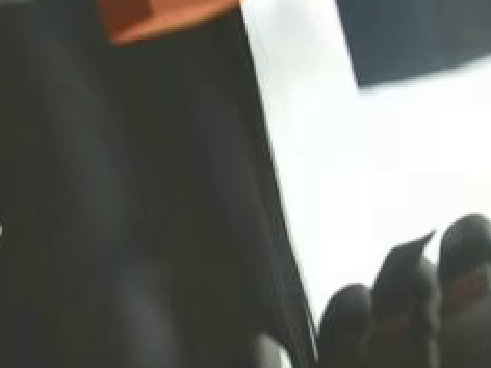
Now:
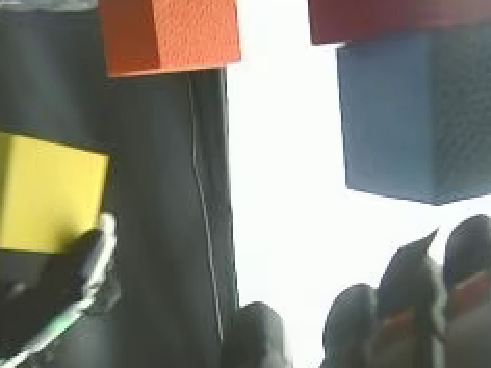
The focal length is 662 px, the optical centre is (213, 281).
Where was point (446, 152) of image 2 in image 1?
[454, 9]
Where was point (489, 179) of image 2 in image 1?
out of view
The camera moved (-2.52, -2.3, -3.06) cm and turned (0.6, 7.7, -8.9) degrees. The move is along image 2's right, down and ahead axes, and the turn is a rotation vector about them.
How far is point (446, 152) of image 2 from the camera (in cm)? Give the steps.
Match in image 1: (454, 9)
Lens distortion: too large to triangulate
Estimated depth ≈ 21.9 cm
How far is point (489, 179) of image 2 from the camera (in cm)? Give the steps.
Match in image 1: out of view, so can't triangulate
Estimated depth ≈ 22.6 cm
